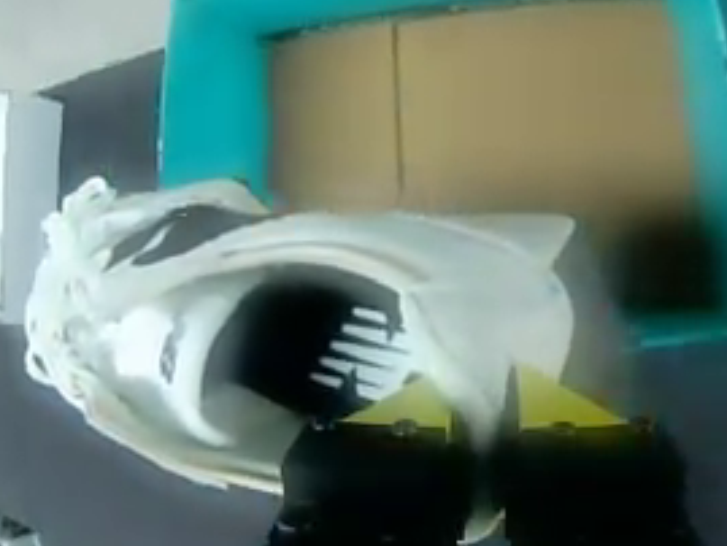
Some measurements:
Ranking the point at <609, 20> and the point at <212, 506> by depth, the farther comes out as the point at <212, 506>.
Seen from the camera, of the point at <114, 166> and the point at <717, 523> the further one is the point at <114, 166>.
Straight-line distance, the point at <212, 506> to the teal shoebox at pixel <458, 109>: 20.4 inches.
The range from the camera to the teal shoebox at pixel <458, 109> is 18.7 inches.
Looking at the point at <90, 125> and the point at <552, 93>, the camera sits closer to the point at <552, 93>.
